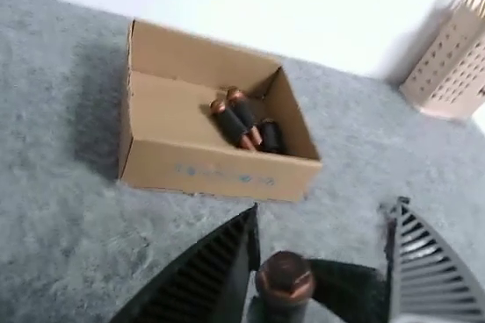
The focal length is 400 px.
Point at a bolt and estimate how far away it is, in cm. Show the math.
Location: (284, 278)
Edges: (269, 257), (303, 306)
Apparent size = √((303 - 269)² + (306 - 257)²) = 60 px
Physical size ≈ 2.1 cm
Depth = focal length × physical size / apparent size = 400 × 2.1 / 60 = 14.0 cm
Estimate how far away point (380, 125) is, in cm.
55.9
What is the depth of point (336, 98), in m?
0.560
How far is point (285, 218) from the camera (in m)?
0.341
